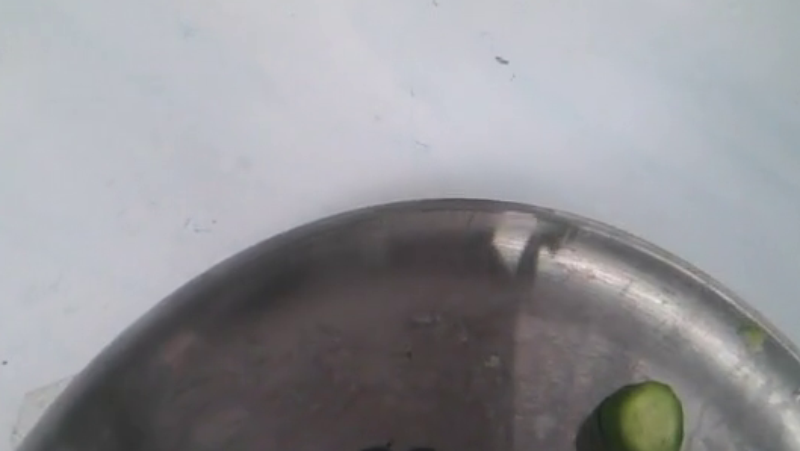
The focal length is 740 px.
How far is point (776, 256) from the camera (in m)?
0.261
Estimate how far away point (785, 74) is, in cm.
29.7
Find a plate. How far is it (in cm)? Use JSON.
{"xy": [463, 327], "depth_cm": 22.0}
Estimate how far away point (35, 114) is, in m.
0.212
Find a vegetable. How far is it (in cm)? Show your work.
Location: (641, 418)
Endpoints: (598, 425), (682, 425)
Size in the image = 682 - 598 = 84 px
Physical size: about 2.3 cm
Depth = focal length * physical size / size in the image = 740 * 2.3 / 84 = 20.3 cm
